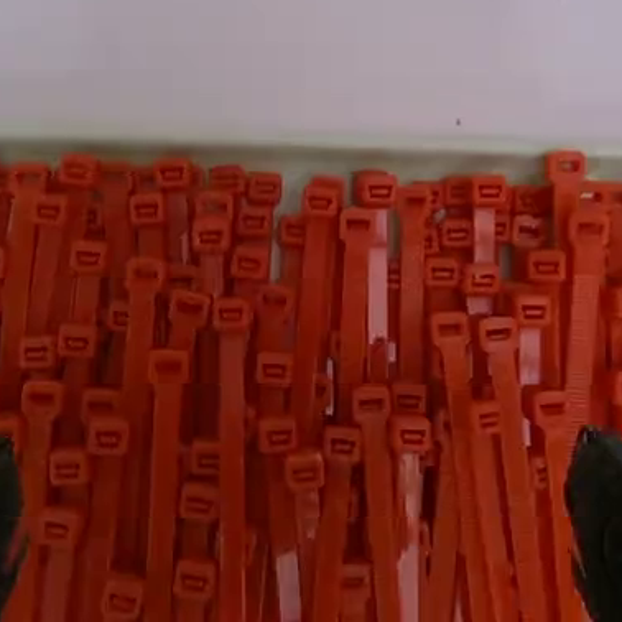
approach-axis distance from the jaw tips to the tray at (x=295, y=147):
0.093 metres.
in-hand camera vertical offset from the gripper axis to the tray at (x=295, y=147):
0.018 metres up.
